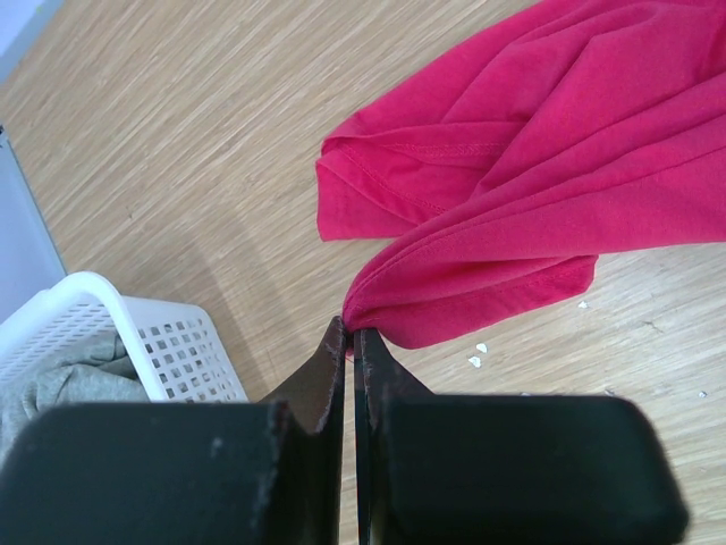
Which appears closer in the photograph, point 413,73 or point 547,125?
point 547,125

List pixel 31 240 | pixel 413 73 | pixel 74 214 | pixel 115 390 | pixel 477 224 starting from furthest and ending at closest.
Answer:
pixel 31 240 → pixel 74 214 → pixel 115 390 → pixel 413 73 → pixel 477 224

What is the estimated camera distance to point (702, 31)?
20.8 cm

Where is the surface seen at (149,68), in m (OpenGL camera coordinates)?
(-0.180, 0.173, -0.370)

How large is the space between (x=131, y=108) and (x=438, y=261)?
0.338 metres

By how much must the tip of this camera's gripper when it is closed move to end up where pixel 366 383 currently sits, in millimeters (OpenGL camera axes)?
(4, -4, 58)

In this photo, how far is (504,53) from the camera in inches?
9.43

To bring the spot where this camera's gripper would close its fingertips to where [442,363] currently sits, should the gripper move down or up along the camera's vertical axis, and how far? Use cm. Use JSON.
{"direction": "down", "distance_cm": 4.1}

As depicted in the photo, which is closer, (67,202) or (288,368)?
(288,368)

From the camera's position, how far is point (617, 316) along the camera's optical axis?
25.4 centimetres

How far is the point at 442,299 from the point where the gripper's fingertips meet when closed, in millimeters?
58

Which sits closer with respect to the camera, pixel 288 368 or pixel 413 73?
pixel 413 73

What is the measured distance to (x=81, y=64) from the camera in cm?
40.1

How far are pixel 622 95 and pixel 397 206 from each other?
134 millimetres

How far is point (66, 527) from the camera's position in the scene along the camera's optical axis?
2.8 centimetres

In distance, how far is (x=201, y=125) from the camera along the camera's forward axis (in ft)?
1.164

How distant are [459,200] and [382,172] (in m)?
0.053

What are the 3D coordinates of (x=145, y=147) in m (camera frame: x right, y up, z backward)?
(-0.188, 0.110, -0.381)

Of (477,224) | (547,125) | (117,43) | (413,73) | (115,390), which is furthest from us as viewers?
(117,43)

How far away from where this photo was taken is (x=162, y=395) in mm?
260

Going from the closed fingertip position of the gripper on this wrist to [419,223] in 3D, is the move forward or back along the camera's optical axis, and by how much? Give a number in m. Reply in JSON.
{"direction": "forward", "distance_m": 0.134}

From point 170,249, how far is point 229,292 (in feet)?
0.231

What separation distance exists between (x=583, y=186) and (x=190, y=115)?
0.300 meters

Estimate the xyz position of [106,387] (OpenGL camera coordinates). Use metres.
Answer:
(-0.193, -0.084, -0.330)

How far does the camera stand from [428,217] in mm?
282

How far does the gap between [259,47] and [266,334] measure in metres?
0.217

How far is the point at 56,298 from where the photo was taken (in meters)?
0.287
